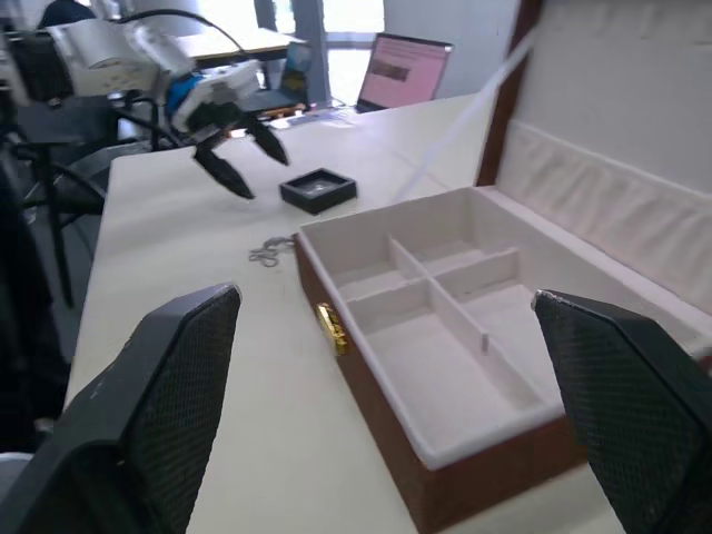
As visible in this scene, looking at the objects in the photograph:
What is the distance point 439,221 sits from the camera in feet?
1.247

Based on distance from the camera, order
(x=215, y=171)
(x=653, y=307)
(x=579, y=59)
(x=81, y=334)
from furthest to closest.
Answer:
(x=215, y=171) → (x=81, y=334) → (x=579, y=59) → (x=653, y=307)

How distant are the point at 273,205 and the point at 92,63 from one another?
220 mm

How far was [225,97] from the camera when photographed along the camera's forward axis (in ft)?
1.517

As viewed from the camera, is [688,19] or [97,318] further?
[97,318]

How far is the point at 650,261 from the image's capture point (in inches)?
10.64

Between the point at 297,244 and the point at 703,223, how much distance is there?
260 millimetres

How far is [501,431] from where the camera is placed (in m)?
0.181

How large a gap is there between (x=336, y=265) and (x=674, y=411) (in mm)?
308

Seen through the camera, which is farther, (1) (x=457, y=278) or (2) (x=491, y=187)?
(2) (x=491, y=187)

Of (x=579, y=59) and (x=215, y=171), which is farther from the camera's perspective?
(x=215, y=171)

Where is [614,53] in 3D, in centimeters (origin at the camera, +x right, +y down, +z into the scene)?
(16.7, -13.6, 27.5)

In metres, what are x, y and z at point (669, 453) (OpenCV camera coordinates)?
(0.045, 0.027, 0.062)

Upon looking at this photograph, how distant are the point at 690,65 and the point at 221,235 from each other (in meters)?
0.403

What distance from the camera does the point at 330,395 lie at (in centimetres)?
27.9

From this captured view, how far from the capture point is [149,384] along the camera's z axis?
6.1 centimetres

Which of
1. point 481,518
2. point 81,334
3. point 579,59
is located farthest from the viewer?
point 81,334

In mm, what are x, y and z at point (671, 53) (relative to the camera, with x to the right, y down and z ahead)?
(180, -120, 244)

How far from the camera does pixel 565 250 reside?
11.90 inches

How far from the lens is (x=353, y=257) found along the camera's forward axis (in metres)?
0.365

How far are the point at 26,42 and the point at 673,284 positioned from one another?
1.765 feet

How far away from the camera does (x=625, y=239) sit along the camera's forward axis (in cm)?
28.4

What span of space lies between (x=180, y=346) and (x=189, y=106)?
0.442 m
